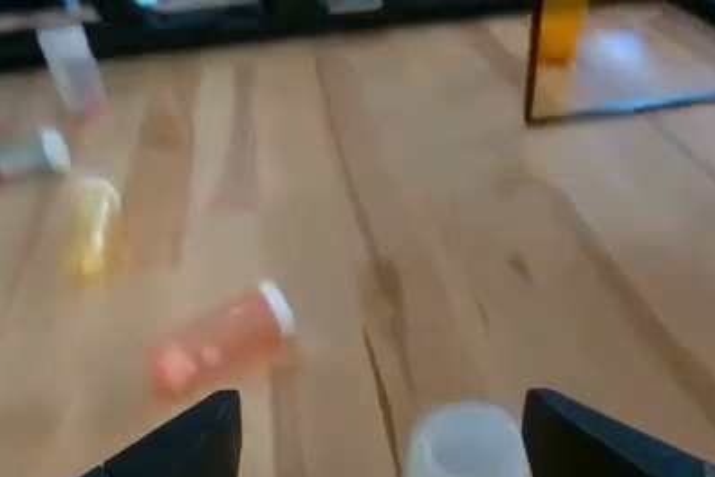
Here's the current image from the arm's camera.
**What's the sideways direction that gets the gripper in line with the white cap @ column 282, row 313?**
left

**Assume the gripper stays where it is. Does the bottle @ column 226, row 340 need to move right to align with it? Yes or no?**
yes

